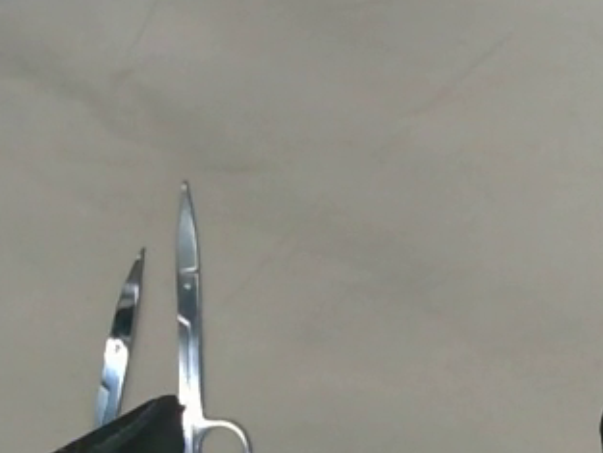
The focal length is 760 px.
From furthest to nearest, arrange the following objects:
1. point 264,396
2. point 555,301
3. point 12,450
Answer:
point 12,450 > point 264,396 > point 555,301

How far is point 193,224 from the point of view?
1.158 feet

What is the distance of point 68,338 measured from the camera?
1.184ft

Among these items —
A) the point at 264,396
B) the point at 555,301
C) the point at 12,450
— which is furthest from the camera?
the point at 12,450

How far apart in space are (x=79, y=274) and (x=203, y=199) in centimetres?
6.8

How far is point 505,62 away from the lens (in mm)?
329

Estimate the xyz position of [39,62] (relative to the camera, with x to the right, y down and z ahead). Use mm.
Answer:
(-119, -74, 379)

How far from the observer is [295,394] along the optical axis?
13.11 inches

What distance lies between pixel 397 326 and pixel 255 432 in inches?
3.13

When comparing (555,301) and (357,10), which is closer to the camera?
(555,301)

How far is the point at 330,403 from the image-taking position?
0.329 m

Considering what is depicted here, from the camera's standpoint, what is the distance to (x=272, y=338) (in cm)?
33.8

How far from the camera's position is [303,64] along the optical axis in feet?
1.146

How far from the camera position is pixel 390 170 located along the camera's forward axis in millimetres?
335

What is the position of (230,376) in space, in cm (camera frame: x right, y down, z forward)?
(-3.2, 6.8, 34.1)

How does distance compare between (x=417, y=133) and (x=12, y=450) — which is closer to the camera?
(x=417, y=133)

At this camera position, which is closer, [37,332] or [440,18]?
[440,18]

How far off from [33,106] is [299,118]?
0.126 m

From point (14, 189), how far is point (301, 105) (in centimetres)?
14.1

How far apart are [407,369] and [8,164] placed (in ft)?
0.685

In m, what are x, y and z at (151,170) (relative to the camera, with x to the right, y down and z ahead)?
(-0.067, -0.024, 0.360)

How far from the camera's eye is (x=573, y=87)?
1.054ft

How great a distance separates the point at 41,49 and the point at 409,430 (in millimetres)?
244
